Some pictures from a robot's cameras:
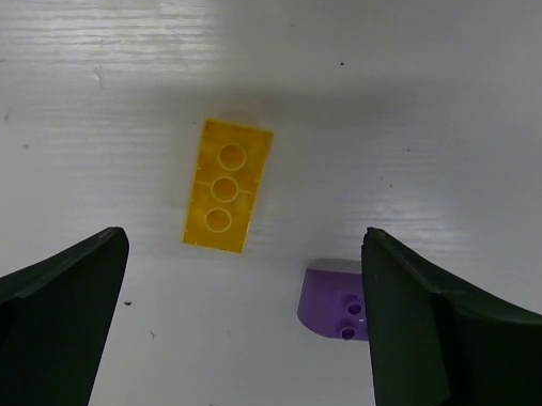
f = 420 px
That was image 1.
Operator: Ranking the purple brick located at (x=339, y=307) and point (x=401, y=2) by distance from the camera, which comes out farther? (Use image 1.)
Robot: the purple brick located at (x=339, y=307)
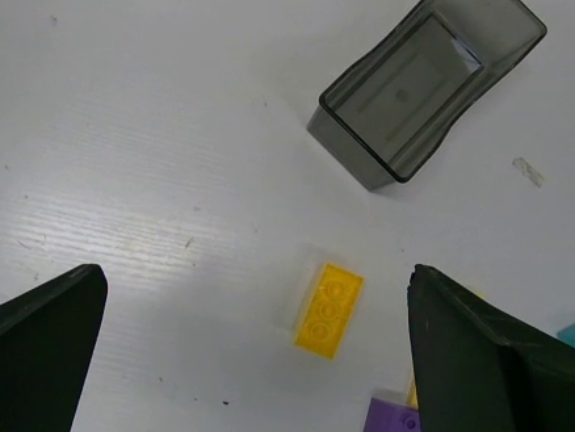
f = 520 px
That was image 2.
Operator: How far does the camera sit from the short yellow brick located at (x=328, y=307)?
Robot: 0.365 metres
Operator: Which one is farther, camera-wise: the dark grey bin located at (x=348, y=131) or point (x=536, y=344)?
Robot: the dark grey bin located at (x=348, y=131)
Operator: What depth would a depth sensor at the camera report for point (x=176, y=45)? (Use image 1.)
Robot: 0.187 metres
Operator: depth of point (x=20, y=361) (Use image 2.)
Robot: 0.105 metres
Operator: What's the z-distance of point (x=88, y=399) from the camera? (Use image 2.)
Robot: 0.349 metres
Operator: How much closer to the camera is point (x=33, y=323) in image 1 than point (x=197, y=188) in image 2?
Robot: 0.285 metres
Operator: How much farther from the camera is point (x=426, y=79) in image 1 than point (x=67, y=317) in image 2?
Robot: 0.075 metres
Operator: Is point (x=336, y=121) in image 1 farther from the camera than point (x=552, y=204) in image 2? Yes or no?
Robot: no
